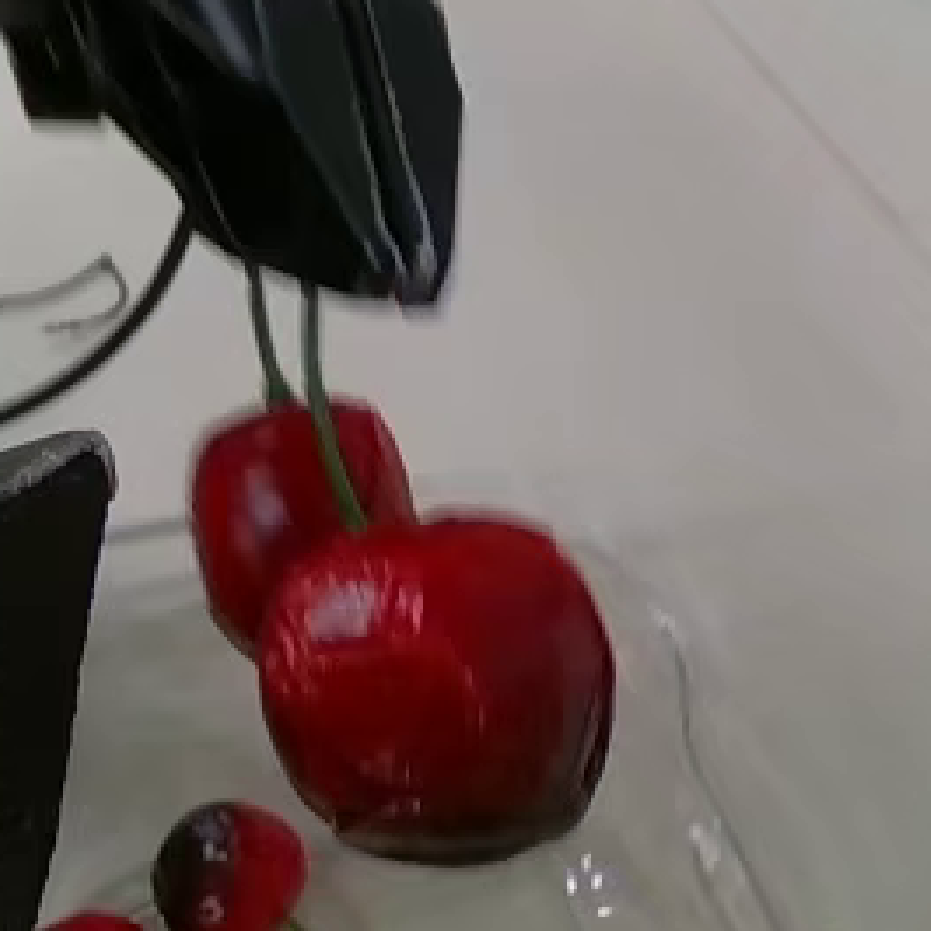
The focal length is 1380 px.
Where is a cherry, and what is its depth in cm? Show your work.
Position in the image: (229, 862)
Edges: (170, 833), (285, 924)
Apparent size = √((285 − 170)² + (924 − 833)²) = 147 px
Real size ≈ 3.1 cm
Depth = focal length × real size ÷ apparent size = 1380 × 3.1 ÷ 147 = 29.1 cm
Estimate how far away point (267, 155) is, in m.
0.112
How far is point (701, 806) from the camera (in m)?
0.306
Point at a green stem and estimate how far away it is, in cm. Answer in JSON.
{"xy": [337, 470], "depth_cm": 13.4}
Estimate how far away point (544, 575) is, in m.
0.113
